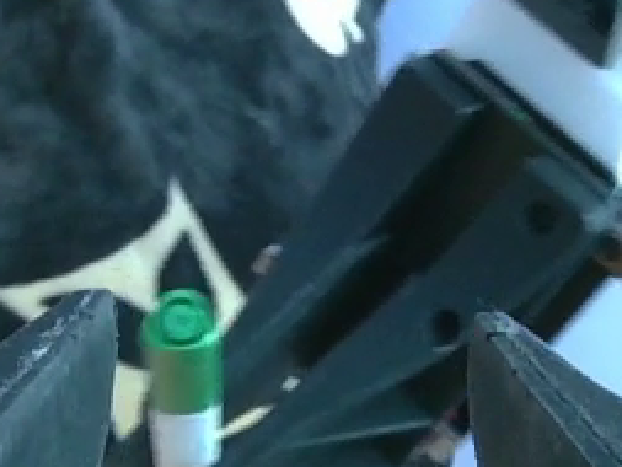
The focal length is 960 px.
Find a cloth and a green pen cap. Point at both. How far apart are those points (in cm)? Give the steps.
Cloth: at (116, 62), depth ≈ 47.2 cm
Green pen cap: at (183, 345), depth ≈ 16.2 cm
Offset across the image ≈ 11.6 cm
Depth offset = 47.2 - 16.2 = 31.0 cm
Straight-line distance = √(offset across the image² + depth offset²) = √(11.6² + 31.0²) = 33.1 cm
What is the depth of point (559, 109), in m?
0.229
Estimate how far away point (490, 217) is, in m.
0.217
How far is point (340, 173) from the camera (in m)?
0.234
